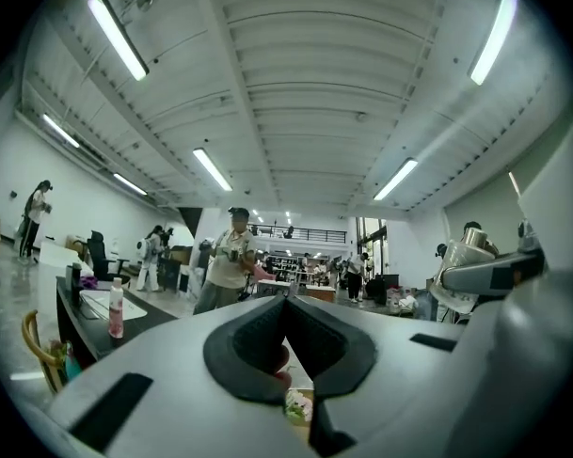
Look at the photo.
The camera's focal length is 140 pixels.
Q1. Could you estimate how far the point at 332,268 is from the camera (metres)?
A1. 4.57 m or so.

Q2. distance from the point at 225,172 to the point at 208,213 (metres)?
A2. roughly 1.71 m

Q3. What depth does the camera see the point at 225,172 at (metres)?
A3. I'd say 2.46 m.

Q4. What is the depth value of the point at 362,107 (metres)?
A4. About 1.10 m.

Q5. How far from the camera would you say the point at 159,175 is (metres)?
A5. 2.49 m or so.

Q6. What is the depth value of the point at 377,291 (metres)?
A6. About 3.18 m.

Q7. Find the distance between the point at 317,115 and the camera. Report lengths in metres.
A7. Depth: 1.29 m.

